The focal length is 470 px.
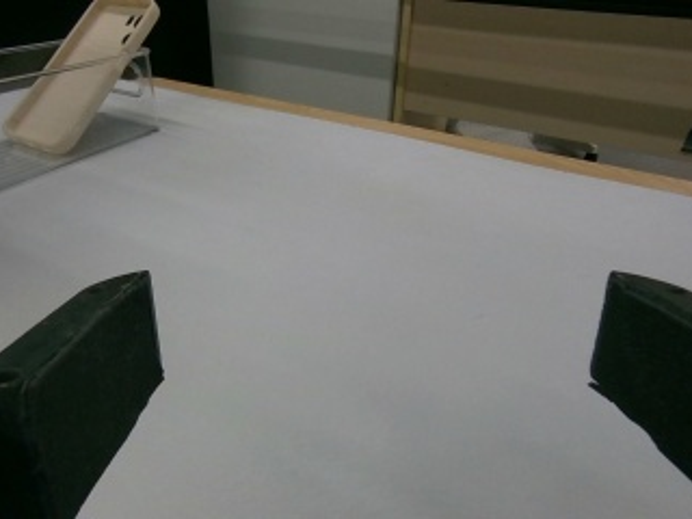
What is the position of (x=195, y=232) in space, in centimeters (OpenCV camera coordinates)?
(-9.7, -1.7, 30.1)

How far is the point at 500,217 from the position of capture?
13.04 inches

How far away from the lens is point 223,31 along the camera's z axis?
1709mm

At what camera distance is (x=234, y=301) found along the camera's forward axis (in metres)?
0.246

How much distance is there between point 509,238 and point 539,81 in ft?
3.968

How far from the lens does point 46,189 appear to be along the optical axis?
34.2 centimetres

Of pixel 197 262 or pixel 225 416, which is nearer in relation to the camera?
pixel 225 416

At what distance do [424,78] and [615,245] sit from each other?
129.9cm

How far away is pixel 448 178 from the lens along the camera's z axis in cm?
38.0

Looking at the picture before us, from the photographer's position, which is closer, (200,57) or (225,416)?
(225,416)

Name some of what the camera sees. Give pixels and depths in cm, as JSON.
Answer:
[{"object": "beige phone case", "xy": [81, 76], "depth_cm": 40.1}]

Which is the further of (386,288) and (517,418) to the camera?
(386,288)

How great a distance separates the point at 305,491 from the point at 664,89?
142.1 centimetres

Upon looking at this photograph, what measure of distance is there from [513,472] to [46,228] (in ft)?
0.985

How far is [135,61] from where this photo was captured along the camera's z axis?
0.418 m

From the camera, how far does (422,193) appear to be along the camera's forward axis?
0.357 meters

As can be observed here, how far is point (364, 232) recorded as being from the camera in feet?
1.007

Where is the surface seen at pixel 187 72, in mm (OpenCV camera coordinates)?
(-585, -689, 1707)
